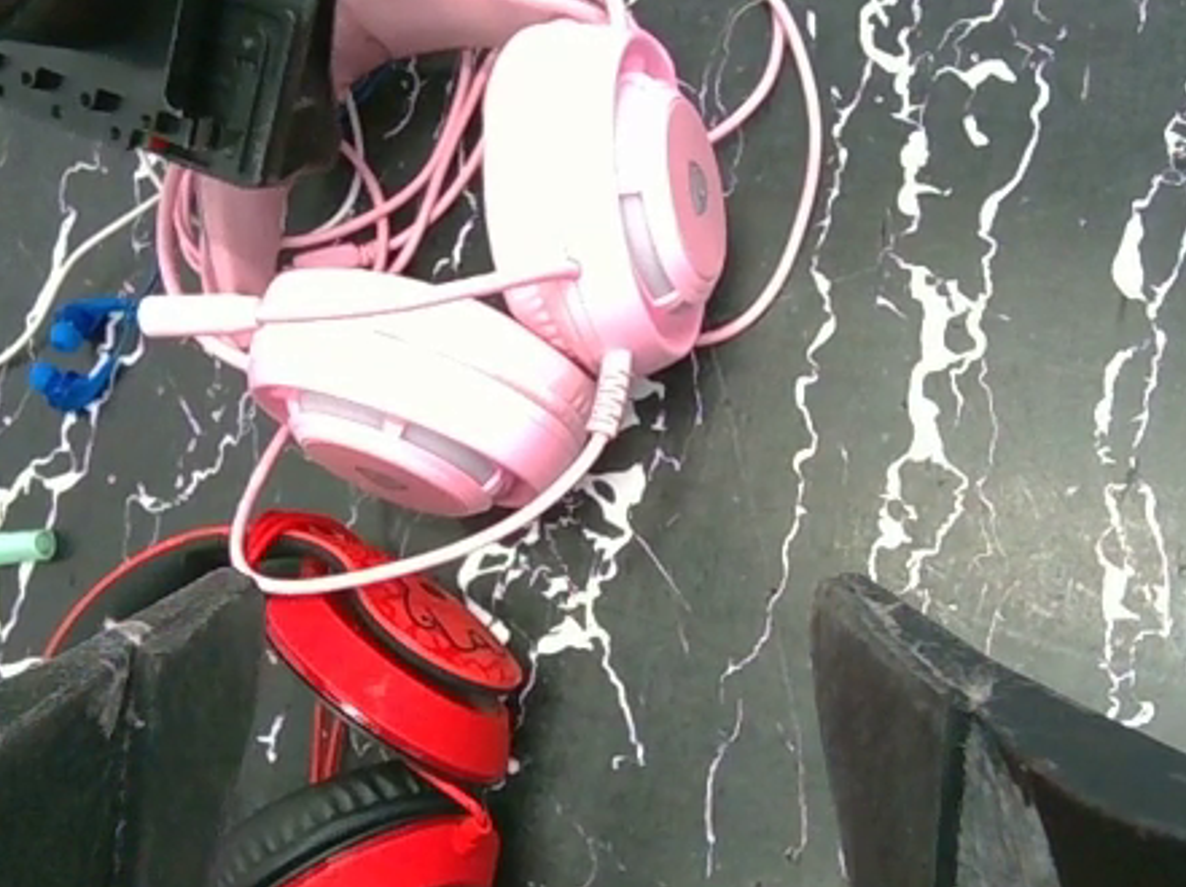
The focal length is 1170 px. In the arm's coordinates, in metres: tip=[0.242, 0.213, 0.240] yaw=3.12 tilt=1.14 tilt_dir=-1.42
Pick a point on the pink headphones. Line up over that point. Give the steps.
Pink headphones: pixel (450, 396)
Going straight down, the gripper lands at: (811, 680)
Error right in the image ≈ -0.079 m
Error up in the image ≈ 0.072 m
Image right, in the arm's axes = (cos(yaw), sin(yaw)) = (cos(3.12), sin(3.12)) = (-1.000, 0.022)
Image up, in the arm's axes = (-sin(yaw), cos(yaw)) = (-0.022, -1.000)
Move = error right × image right + error up × image up = -0.079 × (-1.000, 0.022) + 0.072 × (-0.022, -1.000) = (0.077, -0.074) m
Target = tip + move = (0.242, 0.213) + (0.077, -0.074) = (0.319, 0.139) m
Length of the move = √(0.077² + (-0.074)²) = 0.107 m
Lined up to begin with (within 0.02 m)? 0.107 ≥ 0.02, so no
